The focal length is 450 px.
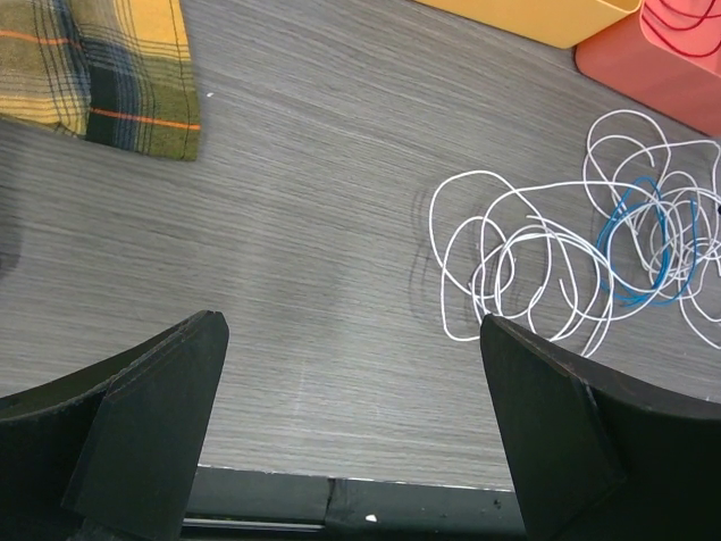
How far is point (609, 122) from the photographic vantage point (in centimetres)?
36.3

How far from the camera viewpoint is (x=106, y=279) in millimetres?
245

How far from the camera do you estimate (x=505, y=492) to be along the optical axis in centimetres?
35.4

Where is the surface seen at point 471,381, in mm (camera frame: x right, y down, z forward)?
(81, 80, 322)

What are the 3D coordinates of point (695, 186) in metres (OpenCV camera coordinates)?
(0.301, -0.075, 0.396)

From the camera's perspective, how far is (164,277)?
255 mm

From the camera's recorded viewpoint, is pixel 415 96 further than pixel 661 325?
No

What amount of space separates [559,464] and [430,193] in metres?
0.237

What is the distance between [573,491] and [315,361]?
210 mm

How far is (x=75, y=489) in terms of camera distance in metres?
0.071

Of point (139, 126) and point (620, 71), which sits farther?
point (620, 71)

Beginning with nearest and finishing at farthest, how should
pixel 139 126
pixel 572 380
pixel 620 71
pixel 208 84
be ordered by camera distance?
pixel 572 380 → pixel 139 126 → pixel 208 84 → pixel 620 71

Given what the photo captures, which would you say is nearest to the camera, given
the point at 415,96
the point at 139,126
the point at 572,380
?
the point at 572,380

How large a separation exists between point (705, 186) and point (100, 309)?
49.5 centimetres

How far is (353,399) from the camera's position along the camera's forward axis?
29.3 centimetres

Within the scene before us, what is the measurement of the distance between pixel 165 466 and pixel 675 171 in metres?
0.451

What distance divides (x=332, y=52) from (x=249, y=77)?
0.187 feet

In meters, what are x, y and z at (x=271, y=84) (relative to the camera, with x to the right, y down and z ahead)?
(-0.054, -0.114, 0.274)

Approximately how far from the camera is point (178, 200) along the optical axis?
257 millimetres

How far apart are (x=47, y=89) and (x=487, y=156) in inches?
10.43

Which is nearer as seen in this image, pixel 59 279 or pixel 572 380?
pixel 572 380

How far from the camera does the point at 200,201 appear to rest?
261 millimetres

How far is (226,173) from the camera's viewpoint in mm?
266
